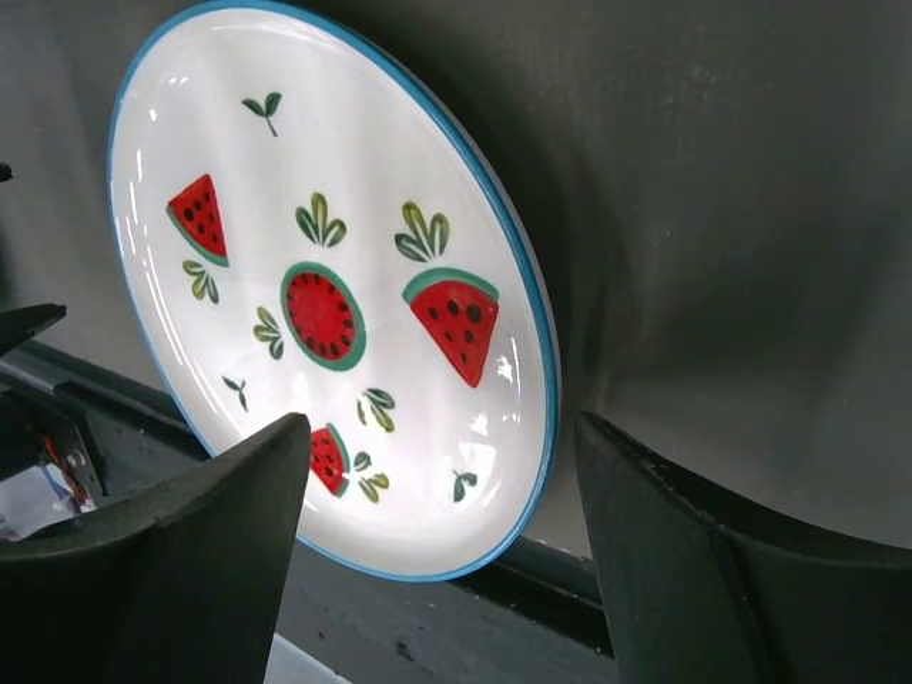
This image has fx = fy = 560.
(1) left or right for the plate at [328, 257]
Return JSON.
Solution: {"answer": "left"}
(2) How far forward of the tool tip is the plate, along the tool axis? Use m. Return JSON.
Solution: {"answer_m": 0.062}
